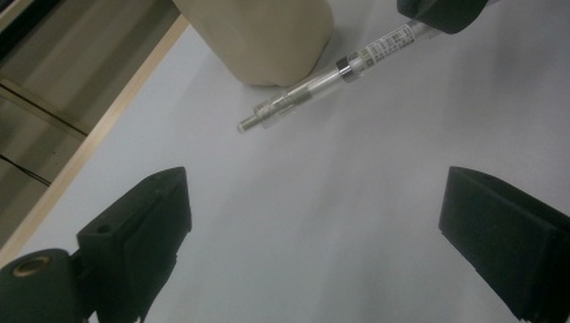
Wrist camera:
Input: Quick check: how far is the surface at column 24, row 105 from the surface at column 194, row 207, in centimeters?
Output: I get 134 cm.
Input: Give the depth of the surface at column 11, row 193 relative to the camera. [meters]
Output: About 1.10 m.
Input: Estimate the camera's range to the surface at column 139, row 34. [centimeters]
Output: Depth: 150 cm.
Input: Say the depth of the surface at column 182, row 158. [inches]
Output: It's about 10 in away.
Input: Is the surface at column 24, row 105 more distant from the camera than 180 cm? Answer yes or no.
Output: no
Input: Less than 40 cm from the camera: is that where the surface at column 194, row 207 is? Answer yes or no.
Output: yes
